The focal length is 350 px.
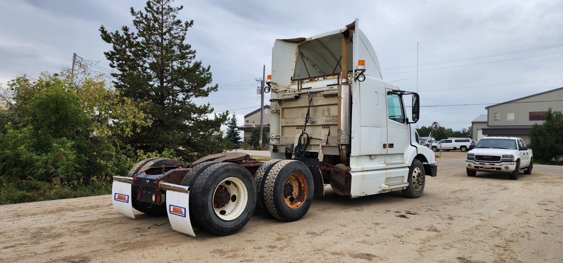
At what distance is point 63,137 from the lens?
9867 millimetres

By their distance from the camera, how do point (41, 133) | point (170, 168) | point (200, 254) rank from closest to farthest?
point (200, 254) → point (170, 168) → point (41, 133)

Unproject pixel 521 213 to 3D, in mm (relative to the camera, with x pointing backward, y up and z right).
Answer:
(-7109, -1684, 4950)

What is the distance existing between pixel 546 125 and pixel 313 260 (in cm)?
3134

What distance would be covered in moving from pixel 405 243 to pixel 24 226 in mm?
5768

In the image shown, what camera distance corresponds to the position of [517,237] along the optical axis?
17.1 ft

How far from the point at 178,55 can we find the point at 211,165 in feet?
43.4

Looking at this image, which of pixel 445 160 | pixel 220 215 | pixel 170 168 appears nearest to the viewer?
pixel 220 215

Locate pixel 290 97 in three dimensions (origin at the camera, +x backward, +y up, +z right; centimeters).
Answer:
(-797, 79, 20)

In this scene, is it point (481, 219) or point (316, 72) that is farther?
point (316, 72)

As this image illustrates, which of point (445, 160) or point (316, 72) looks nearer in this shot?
point (316, 72)

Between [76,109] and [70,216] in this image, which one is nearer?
[70,216]

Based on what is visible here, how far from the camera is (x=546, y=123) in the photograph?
27.6 meters

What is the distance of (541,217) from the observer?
6.79 m

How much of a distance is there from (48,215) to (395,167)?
23.3 feet

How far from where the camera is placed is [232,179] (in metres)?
5.04

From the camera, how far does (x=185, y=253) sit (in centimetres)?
418

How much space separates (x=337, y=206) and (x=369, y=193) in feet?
2.41

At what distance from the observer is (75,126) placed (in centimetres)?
1064

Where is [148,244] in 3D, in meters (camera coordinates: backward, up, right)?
(-4.51, -1.47, -1.73)

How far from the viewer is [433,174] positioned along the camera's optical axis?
927cm

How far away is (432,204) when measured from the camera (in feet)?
25.9

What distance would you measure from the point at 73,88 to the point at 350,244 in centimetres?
1066
